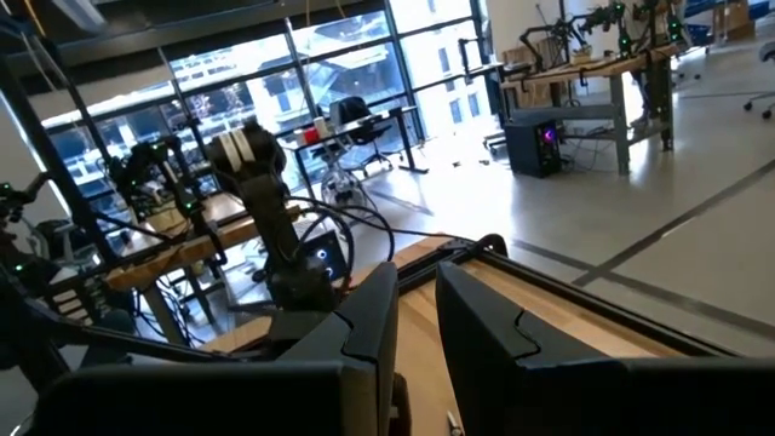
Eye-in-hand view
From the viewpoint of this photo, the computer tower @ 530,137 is 11 feet away.
